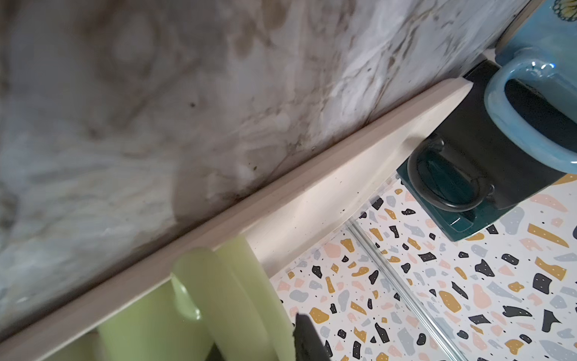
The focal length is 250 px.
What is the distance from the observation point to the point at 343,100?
0.12 m

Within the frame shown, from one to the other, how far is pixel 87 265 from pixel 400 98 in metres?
0.18

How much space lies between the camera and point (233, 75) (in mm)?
65

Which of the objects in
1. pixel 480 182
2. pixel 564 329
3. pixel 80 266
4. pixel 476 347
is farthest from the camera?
pixel 476 347

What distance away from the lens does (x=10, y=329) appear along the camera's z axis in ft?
0.27

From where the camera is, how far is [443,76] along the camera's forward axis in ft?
0.63

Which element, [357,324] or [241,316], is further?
[357,324]

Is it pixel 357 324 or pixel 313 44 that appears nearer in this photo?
pixel 313 44

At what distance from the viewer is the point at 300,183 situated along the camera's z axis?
12.6cm

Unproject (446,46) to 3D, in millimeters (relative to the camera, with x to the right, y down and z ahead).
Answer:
(85, -68, 148)

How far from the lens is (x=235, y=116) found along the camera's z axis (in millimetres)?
77

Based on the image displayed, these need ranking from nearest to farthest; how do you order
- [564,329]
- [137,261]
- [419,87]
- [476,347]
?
[137,261] → [419,87] → [564,329] → [476,347]

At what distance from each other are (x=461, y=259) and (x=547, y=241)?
18.8cm

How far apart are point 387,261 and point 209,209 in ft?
2.98

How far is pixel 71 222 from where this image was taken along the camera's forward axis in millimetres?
65

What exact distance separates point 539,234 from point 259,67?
656 mm

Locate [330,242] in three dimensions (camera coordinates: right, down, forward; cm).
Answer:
(14.7, 21.0, 92.9)

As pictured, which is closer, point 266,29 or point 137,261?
point 266,29

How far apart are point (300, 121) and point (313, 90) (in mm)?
15

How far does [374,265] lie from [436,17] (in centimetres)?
90.9

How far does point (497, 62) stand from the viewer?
219mm

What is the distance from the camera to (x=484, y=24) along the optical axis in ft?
0.53

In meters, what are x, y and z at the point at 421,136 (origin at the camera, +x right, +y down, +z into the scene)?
(0.123, -0.038, 0.248)
